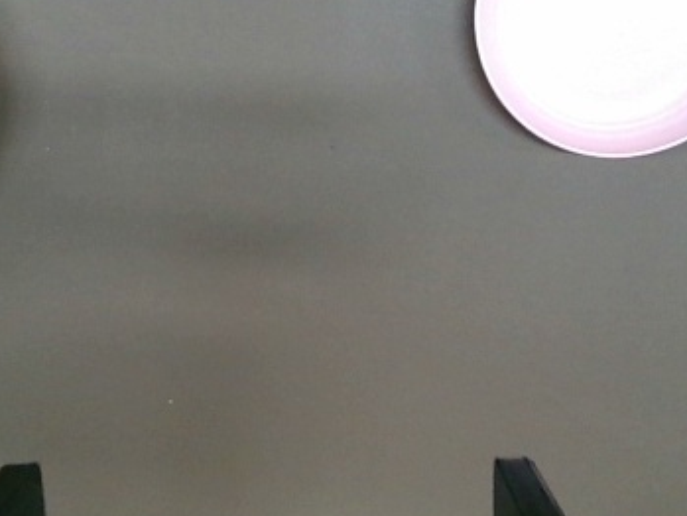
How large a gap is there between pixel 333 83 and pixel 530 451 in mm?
339

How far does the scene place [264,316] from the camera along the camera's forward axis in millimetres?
628

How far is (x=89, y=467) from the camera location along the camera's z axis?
27.43 inches

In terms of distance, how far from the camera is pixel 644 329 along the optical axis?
596 millimetres

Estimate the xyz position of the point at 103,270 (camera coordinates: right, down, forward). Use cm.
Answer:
(-20.0, 1.0, 63.1)

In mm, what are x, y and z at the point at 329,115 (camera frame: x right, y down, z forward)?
(-11, -108, 568)

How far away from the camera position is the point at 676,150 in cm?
54.9

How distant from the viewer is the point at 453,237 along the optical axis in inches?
23.17

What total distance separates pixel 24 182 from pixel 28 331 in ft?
0.44

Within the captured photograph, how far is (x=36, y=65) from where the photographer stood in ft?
1.90

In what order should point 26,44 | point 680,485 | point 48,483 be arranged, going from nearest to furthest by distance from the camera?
point 26,44 → point 680,485 → point 48,483

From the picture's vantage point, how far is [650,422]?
0.62 m

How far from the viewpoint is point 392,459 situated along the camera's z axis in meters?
0.66

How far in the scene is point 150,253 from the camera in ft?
2.04

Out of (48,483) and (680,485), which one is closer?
(680,485)

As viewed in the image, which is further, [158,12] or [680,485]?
[680,485]

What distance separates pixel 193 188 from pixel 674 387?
40.7 centimetres

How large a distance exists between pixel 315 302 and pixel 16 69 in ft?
0.99

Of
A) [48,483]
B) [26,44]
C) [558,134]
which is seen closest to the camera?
[558,134]

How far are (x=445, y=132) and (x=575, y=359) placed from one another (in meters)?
0.21

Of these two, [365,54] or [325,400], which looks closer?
[365,54]

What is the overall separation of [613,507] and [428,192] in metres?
0.31

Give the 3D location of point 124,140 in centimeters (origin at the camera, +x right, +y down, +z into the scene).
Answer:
(-17.3, -9.3, 59.2)
